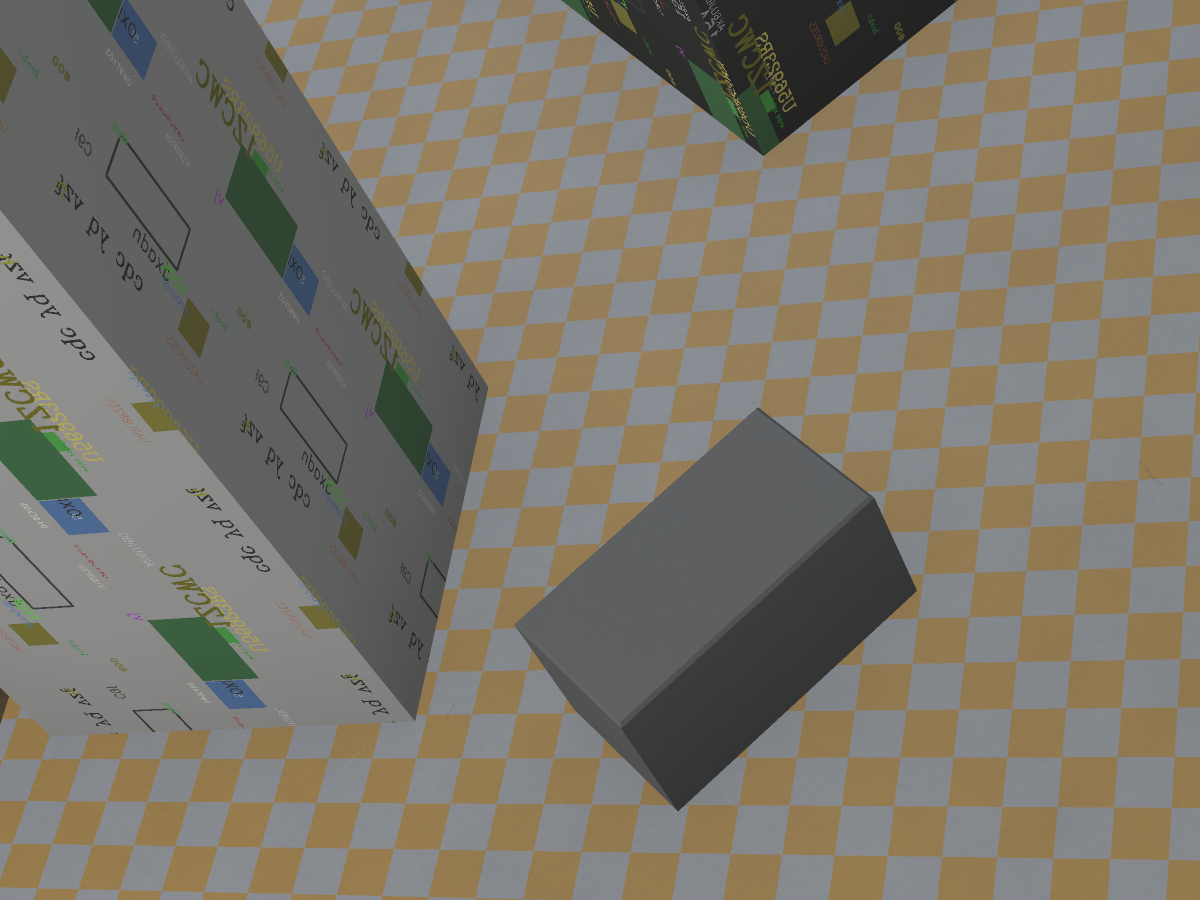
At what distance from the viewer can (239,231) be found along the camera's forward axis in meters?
0.368

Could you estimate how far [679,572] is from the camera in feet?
1.232

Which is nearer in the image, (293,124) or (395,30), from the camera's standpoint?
(293,124)

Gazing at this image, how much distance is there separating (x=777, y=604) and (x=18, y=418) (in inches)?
4.58

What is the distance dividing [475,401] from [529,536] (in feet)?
0.103

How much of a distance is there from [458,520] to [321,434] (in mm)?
52

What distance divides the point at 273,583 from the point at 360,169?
0.471 ft

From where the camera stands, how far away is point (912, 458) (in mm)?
408

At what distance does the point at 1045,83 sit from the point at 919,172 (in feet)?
0.095

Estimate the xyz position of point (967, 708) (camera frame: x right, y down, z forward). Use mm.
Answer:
(57, 40, 377)

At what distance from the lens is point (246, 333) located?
0.368 meters

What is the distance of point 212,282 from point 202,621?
6.3 cm

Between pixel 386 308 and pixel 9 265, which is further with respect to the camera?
pixel 386 308

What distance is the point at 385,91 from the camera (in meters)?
0.512

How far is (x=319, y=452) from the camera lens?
15.23 inches

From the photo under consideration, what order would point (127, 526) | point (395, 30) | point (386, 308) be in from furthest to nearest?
point (395, 30), point (386, 308), point (127, 526)

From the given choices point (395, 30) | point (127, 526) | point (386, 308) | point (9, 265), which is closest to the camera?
point (9, 265)

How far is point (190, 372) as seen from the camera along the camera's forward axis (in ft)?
1.154

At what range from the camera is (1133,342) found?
406mm

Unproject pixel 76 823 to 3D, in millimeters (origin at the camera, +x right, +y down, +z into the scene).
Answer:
(-92, 65, 425)

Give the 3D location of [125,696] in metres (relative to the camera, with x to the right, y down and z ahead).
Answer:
(-0.082, 0.043, 0.420)

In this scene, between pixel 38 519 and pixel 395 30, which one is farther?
pixel 395 30

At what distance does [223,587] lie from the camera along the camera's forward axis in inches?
15.09
